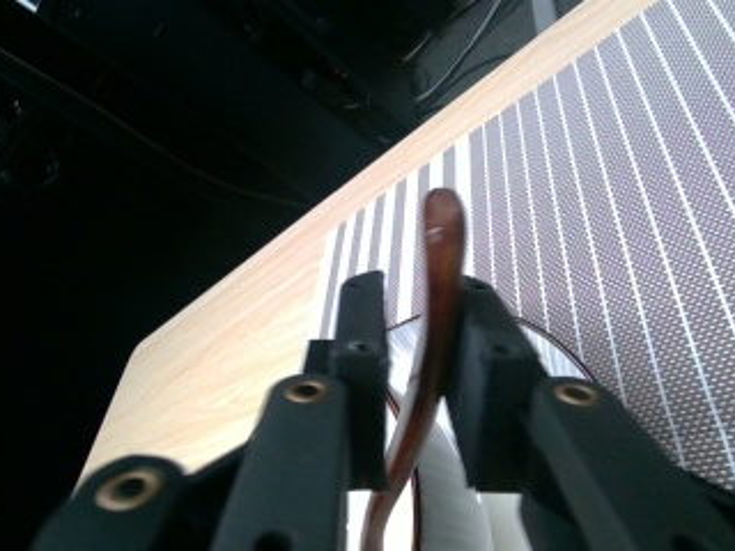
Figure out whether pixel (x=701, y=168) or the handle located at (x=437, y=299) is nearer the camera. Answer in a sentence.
Looking at the handle located at (x=437, y=299) and pixel (x=701, y=168), what sits nearer the lens is the handle located at (x=437, y=299).
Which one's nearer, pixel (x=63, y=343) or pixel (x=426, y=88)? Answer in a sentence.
Of pixel (x=63, y=343) and pixel (x=426, y=88), the camera is closer to pixel (x=63, y=343).
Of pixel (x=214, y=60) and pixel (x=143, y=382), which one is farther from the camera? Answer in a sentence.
Of pixel (x=143, y=382) and pixel (x=214, y=60), the one with the larger depth is pixel (x=214, y=60).
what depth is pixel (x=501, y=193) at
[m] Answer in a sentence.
From the viewpoint of this photo, pixel (x=501, y=193) is 0.280 meters away.
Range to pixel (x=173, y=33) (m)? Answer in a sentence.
The estimated depth of pixel (x=173, y=33) from the camera is 1.331 meters.
